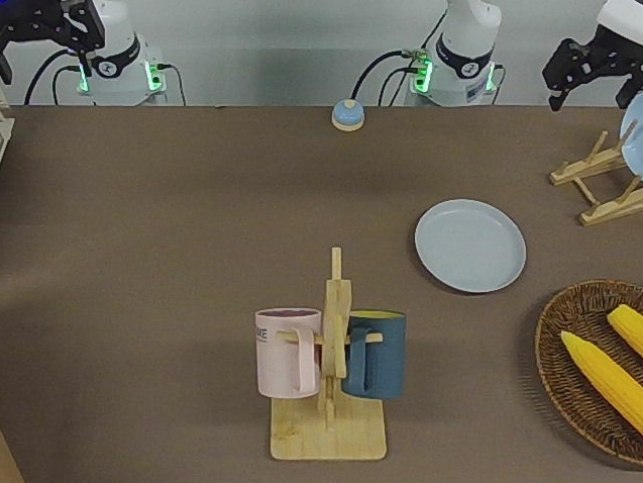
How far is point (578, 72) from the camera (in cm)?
74.9
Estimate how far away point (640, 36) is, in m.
0.61
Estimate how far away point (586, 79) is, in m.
0.74
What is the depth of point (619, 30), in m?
0.62
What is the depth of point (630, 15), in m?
0.61
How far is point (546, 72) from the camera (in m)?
0.76
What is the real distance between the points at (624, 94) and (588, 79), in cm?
9.3
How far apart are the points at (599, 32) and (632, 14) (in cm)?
9.6
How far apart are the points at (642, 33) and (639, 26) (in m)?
0.008
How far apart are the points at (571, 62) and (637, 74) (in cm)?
9.2
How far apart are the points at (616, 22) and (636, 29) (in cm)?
2.0
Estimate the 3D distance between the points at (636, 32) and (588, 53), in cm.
10.9
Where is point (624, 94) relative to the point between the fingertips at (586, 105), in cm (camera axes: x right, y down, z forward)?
4.3, -1.2, -1.1
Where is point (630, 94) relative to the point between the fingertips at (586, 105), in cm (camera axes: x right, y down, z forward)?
4.4, -1.0, -2.4
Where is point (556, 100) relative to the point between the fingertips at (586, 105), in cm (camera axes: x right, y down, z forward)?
-5.0, -0.2, -2.5
